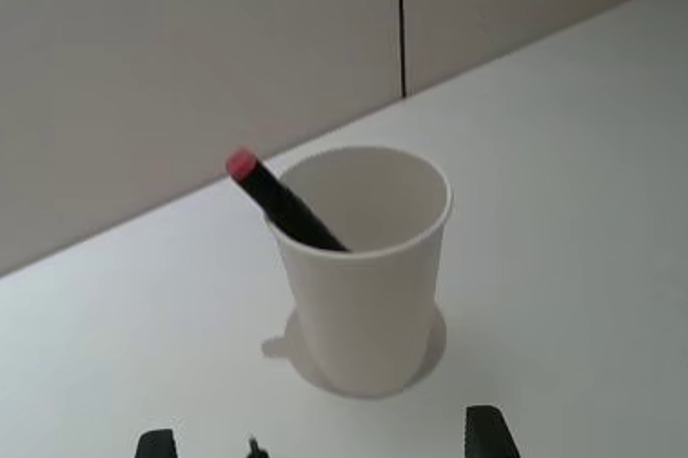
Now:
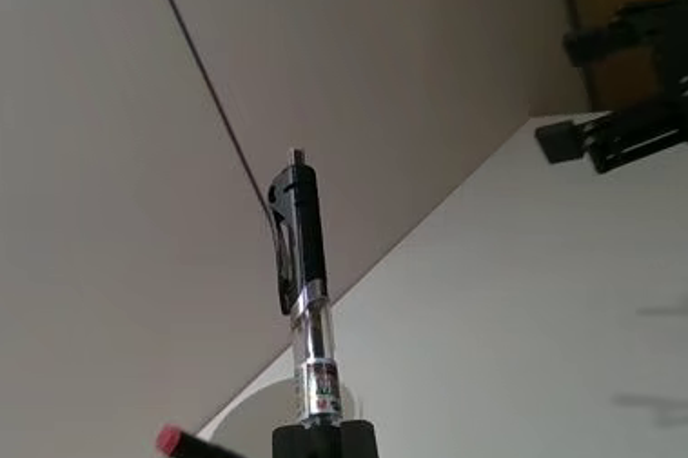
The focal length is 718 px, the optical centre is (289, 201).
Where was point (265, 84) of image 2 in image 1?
out of view
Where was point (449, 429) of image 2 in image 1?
[485, 320]
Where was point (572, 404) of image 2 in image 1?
[621, 335]
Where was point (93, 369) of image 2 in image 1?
[145, 151]
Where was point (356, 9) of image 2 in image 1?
out of view
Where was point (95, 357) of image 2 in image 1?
[150, 139]
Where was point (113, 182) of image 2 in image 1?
out of view
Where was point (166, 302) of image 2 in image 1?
[234, 105]
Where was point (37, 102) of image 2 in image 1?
out of view
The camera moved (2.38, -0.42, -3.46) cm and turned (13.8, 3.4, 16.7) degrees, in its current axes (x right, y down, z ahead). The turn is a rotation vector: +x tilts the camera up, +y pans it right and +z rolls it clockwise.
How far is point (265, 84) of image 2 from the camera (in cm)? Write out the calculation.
In image 1: out of view, so can't triangulate
Depth ≈ 59.0 cm
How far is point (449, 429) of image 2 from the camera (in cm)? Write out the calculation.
In image 1: (485, 320)
Lens distortion: small
Without the rotation = (485, 320) rotated by (-13.8, -3.4, -16.7) degrees = (504, 442)
Disparity in x = 504 − 449 = 55 px
Pixels from centre = 504 − 289 = 215 px
Depth = (focal length × move right − pixels from centre × move ahead) ÷ disparity = (718 × 2.38 − 215 × (-3.46)) ÷ 55 = (1708.84 − (-743.9)) ÷ 55 = 2452.74 ÷ 55 = 44.6 cm
